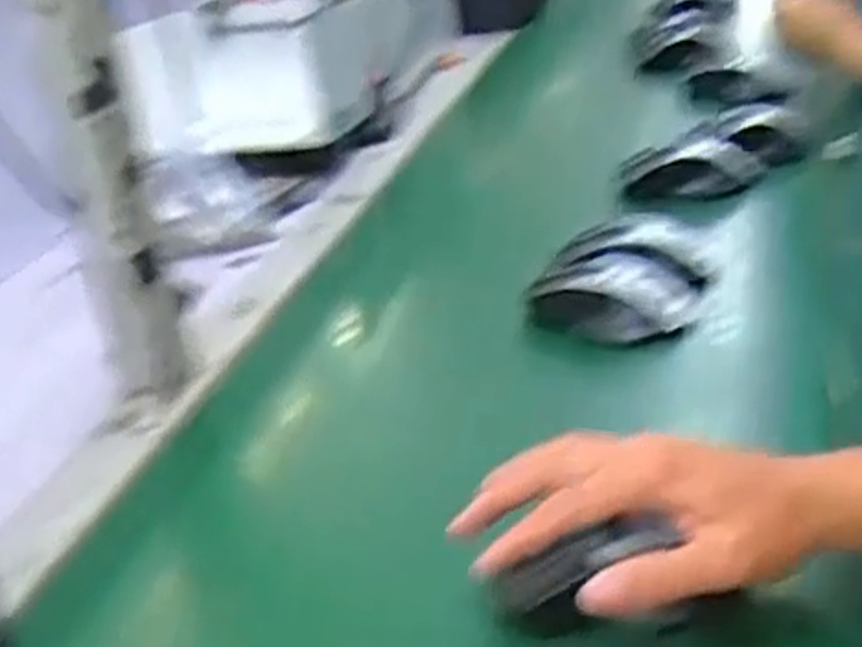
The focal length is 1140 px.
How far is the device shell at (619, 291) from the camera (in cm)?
81.2
